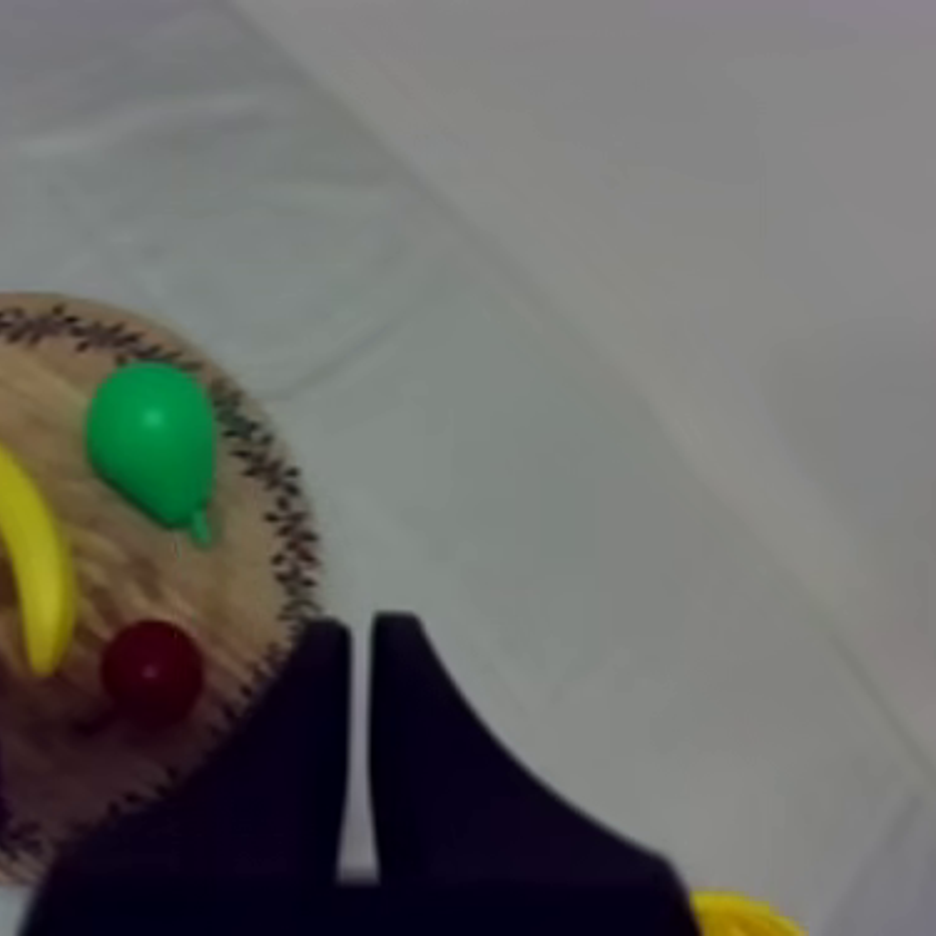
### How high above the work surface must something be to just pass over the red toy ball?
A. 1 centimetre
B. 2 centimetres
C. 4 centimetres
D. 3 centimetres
C.

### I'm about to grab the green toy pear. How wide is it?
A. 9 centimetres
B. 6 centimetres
B.

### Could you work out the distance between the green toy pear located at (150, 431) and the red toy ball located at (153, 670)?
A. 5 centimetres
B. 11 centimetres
B.

